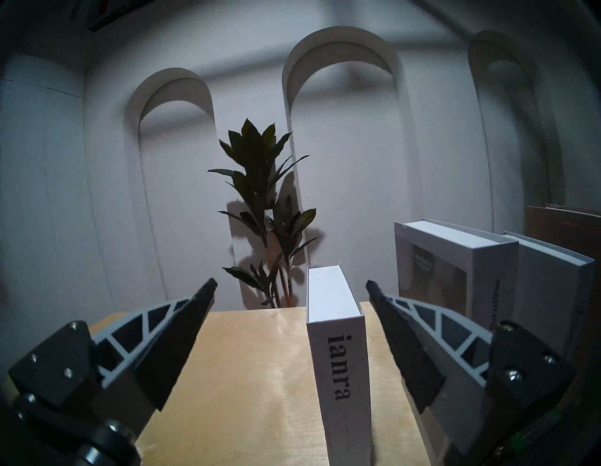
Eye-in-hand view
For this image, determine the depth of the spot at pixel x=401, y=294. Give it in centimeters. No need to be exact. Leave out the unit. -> 31
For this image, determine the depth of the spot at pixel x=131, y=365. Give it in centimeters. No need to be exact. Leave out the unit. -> 6
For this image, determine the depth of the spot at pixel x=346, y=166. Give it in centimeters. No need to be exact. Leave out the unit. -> 162
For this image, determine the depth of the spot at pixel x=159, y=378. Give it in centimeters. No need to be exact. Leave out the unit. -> 7
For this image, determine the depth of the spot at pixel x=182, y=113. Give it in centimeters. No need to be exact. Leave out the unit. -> 169
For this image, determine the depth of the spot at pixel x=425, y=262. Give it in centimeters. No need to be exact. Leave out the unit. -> 22
